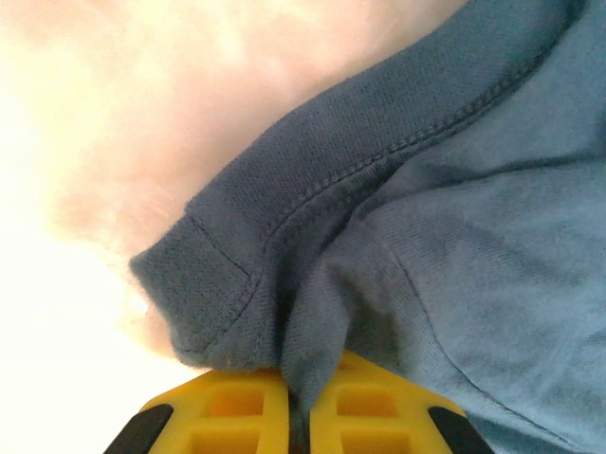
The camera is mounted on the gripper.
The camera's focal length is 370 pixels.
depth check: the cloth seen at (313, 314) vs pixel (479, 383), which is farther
pixel (479, 383)

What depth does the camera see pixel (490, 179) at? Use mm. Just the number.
92

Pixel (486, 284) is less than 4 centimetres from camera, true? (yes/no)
No

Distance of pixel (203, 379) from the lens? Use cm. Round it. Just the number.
7

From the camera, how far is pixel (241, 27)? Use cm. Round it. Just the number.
7

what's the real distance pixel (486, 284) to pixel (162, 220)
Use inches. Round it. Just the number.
3

